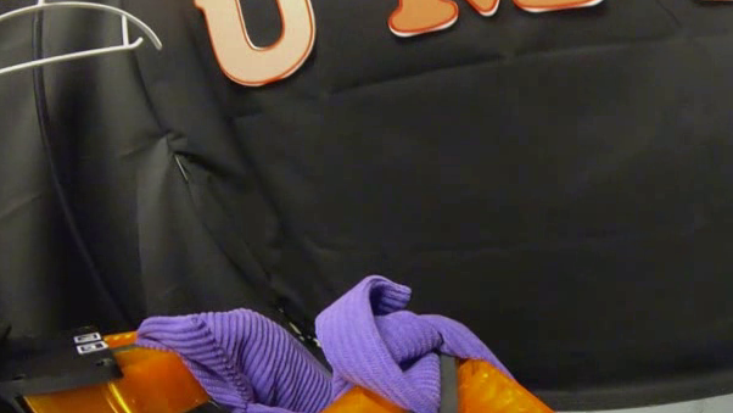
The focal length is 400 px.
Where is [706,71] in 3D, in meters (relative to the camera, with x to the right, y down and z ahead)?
(0.580, -0.262, 0.443)

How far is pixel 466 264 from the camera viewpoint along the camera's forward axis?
0.79 metres

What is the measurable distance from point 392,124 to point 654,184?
1.669 ft

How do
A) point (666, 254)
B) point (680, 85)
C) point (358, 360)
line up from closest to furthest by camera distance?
point (358, 360) < point (680, 85) < point (666, 254)

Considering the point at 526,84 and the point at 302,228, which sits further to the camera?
the point at 302,228

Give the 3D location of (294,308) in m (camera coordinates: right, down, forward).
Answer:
(-0.213, 0.330, 1.072)

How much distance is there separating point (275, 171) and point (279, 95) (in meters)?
0.19

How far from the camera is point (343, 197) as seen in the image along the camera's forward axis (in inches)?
32.08

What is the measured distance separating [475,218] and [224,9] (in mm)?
726

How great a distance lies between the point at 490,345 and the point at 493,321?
9.9cm

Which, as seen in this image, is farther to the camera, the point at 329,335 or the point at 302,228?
the point at 302,228

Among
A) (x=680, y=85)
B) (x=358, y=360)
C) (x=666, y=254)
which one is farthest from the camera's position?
(x=666, y=254)

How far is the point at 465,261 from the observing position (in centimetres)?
78.6

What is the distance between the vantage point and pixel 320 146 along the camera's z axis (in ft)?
2.55

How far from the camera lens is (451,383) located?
11.2 centimetres

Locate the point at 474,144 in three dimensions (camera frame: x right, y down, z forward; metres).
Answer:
(0.189, -0.124, 0.663)

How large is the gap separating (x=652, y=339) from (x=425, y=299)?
23.04 inches

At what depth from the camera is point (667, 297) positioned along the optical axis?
0.65 m

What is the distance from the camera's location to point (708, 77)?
0.45 metres

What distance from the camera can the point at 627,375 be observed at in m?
0.80

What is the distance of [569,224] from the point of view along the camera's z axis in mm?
672

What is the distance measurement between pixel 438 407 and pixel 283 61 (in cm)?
73.7
